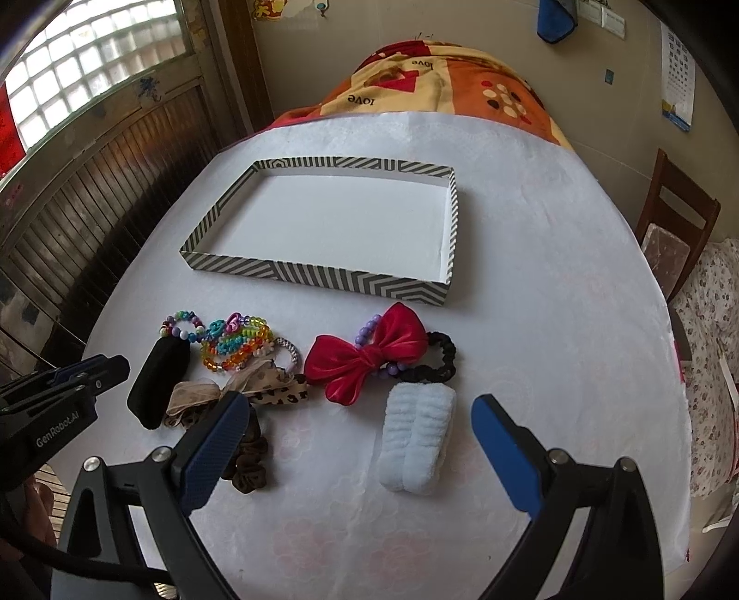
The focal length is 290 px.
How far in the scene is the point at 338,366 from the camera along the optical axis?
23.1 centimetres

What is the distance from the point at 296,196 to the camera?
39.8 centimetres

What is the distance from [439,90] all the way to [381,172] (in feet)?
0.906

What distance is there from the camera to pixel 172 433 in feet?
0.723

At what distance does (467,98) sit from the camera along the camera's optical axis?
1.375 ft

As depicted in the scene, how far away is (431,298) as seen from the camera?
26.6 centimetres

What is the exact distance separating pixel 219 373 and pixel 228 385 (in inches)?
1.84

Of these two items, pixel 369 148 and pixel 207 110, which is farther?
pixel 207 110

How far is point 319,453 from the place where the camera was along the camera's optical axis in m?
0.210

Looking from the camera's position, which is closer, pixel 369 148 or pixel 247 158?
pixel 369 148

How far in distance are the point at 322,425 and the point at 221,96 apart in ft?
2.806

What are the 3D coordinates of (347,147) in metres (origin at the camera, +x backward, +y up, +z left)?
(-0.422, 0.286, 0.017)

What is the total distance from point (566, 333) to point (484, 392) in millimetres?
127

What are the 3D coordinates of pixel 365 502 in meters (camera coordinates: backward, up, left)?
(-0.185, -0.146, -0.007)

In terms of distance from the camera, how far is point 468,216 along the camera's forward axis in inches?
13.66

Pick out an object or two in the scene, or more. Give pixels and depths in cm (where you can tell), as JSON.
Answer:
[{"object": "orange patterned blanket", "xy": [439, 93], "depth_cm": 41.9}, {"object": "light blue towelling band", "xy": [416, 439]}, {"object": "red bow", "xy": [370, 358], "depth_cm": 21.8}, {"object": "black band", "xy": [160, 388]}, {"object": "wooden chair", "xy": [675, 222]}, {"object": "black scrunchie", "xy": [439, 360], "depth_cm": 24.2}]

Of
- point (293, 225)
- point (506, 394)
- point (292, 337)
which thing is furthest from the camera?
point (293, 225)

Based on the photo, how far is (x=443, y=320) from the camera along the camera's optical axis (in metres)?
0.266
